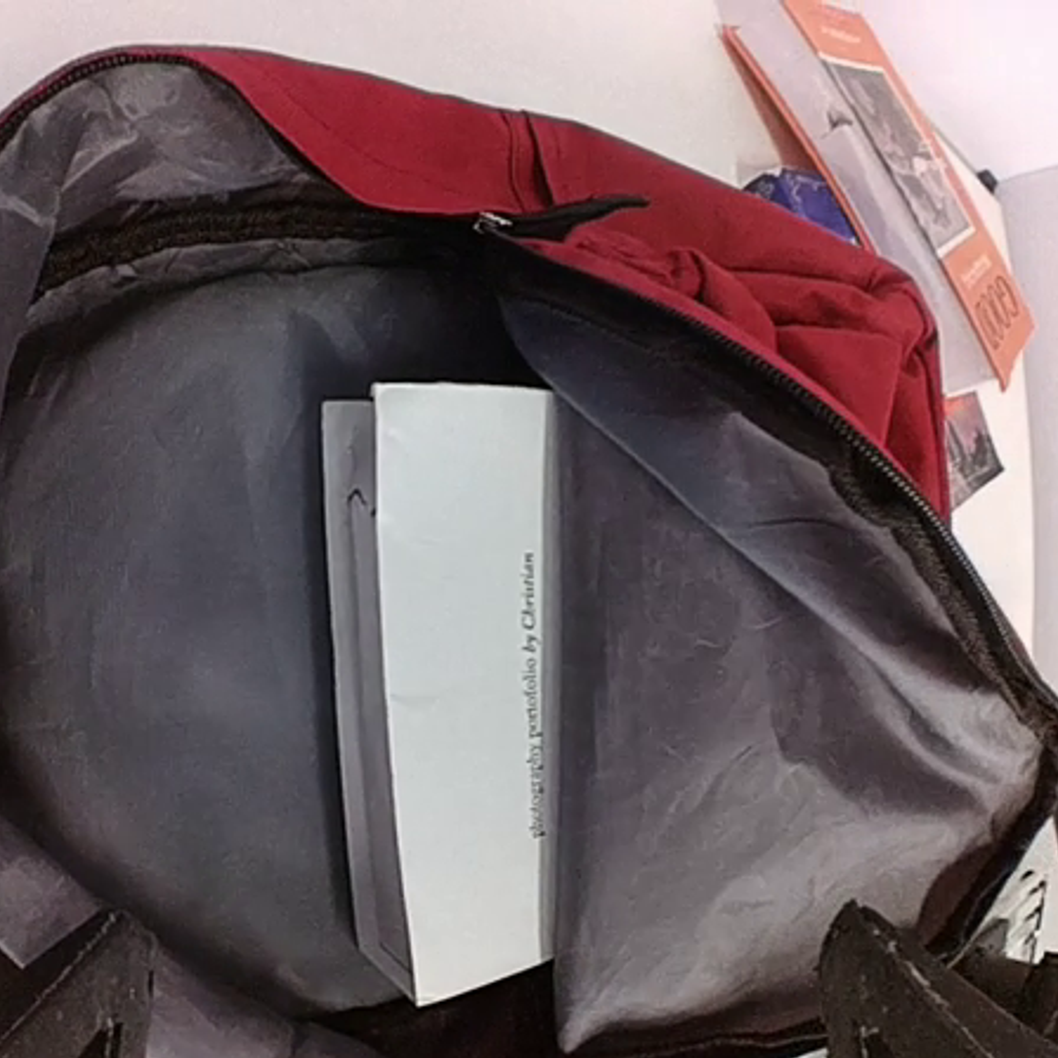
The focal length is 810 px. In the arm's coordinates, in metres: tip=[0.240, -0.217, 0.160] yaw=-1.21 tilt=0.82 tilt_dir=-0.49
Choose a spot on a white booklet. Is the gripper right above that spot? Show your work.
White booklet: pixel (456, 754)
Going straight down, the gripper lands at: (182, 769)
Gap right in the image ≈ 0.064 m
Gap up in the image ≈ 0.003 m
Image right, in the arm's axes = (cos(yaw), sin(yaw)) = (cos(-1.21), sin(-1.21)) = (0.353, -0.936)
Image up, in the arm's axes = (-sin(yaw), cos(yaw)) = (0.936, 0.353)
Move = gap right × image right + gap up × image up = 0.064 × (0.353, -0.936) + 0.003 × (0.936, 0.353) = (0.025, -0.059) m
Target = tip + move = (0.240, -0.217) + (0.025, -0.059) = (0.265, -0.276) m
Length of the move = √(0.025² + (-0.059)²) = 0.064 m
Lined up (within 0.02 m)? 0.064 ≥ 0.02, so no
